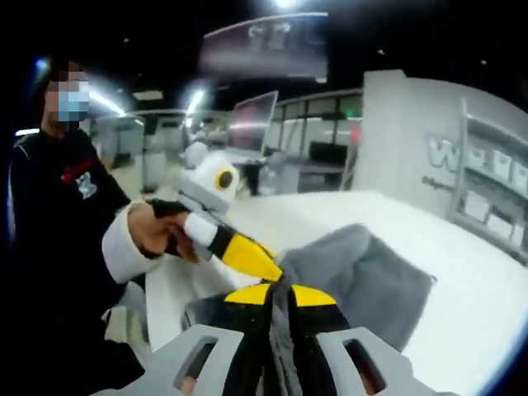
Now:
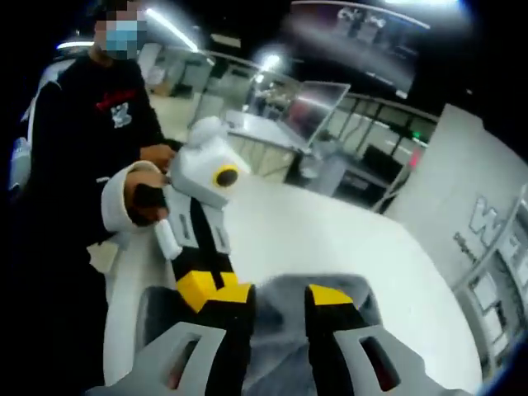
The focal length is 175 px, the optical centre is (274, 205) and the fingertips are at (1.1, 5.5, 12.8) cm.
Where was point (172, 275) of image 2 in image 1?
[198, 287]
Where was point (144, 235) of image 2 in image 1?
[160, 267]
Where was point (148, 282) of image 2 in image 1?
[183, 299]
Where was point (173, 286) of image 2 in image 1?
[206, 295]
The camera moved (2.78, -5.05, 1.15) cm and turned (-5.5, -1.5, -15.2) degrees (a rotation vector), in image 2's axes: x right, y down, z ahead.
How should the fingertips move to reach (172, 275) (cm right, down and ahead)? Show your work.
In image 1: (198, 287)
Lens distortion: too large to triangulate
Depth by eye ≈ 21.0 cm
Right of the camera ≈ -15.0 cm
Down from the camera ≈ 10.2 cm
From the fingertips = (right, down, depth) - fingertips = (-15.0, 10.2, 21.0) - (1.1, 5.5, 12.8) = (-16.1, 4.7, 8.2) cm
If I closed now, would that point be between the fingertips? no
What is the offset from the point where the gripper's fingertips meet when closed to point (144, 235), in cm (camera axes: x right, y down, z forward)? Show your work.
In image 1: (160, 267)
Lens distortion: too large to triangulate
Depth by eye ≈ 24.6 cm
Right of the camera ≈ -23.1 cm
Down from the camera ≈ 5.3 cm
From the fingertips = (right, down, depth) - fingertips = (-23.1, 5.3, 24.6) - (1.1, 5.5, 12.8) = (-24.2, -0.2, 11.8) cm
If I closed now, would that point be between the fingertips? no
